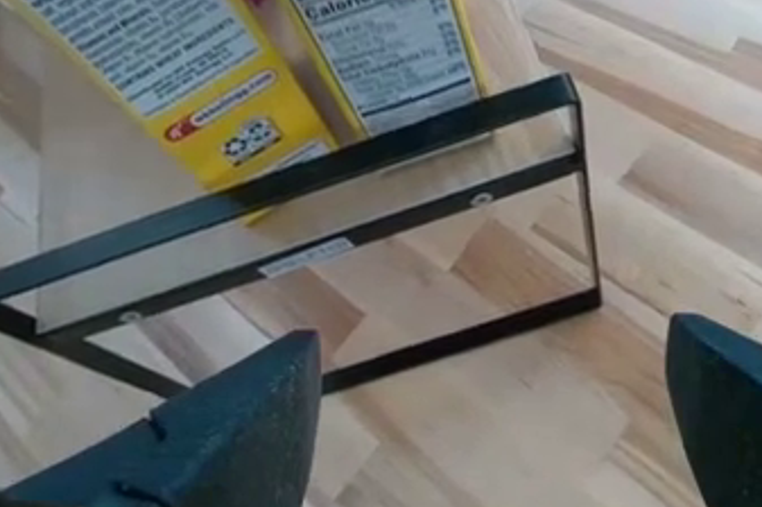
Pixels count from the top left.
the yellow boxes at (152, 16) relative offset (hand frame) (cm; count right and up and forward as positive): -8, 4, 8
